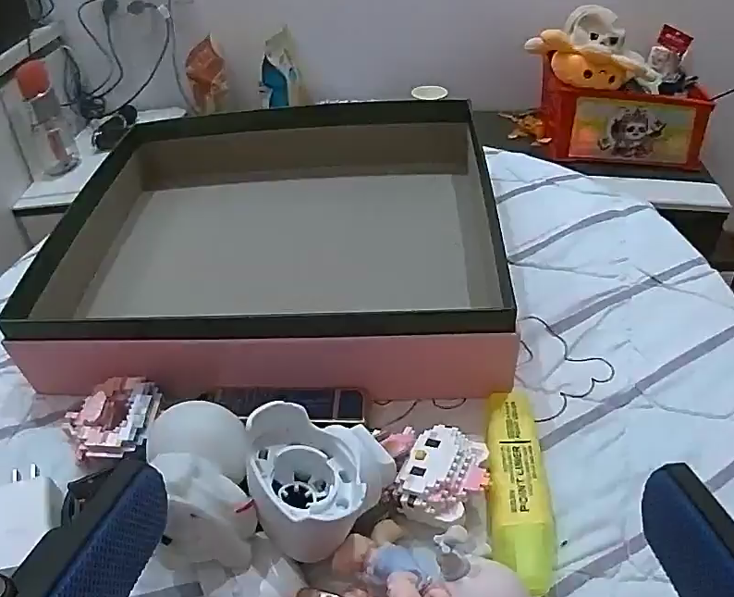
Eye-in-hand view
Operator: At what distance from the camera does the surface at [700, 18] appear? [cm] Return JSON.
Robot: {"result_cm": 102.0}
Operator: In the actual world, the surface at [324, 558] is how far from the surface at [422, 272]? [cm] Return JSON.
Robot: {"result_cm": 19.6}
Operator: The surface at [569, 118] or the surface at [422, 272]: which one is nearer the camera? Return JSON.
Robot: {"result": "surface at [422, 272]"}
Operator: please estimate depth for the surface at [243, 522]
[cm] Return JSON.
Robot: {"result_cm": 21.0}
